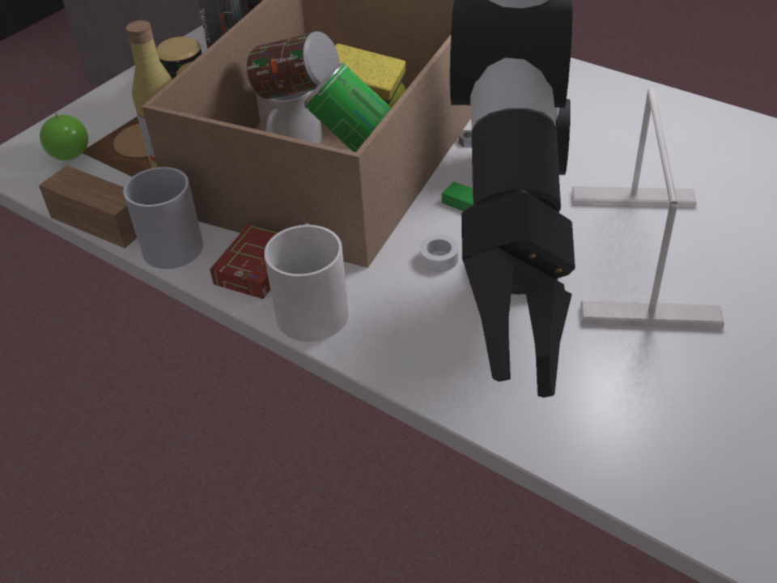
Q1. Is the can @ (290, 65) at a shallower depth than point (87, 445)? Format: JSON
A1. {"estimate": true}

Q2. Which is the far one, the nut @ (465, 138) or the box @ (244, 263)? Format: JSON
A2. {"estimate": "nut"}

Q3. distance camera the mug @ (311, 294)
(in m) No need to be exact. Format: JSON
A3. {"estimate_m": 1.0}

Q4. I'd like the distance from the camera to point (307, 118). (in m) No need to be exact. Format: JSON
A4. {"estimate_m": 1.3}

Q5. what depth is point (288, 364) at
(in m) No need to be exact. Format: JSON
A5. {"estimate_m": 2.1}

